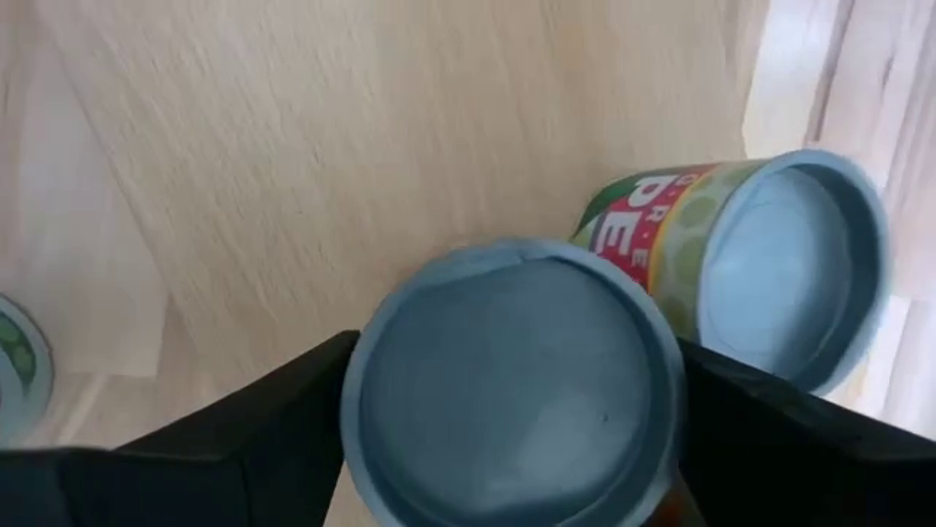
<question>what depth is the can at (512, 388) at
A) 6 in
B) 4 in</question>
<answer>B</answer>
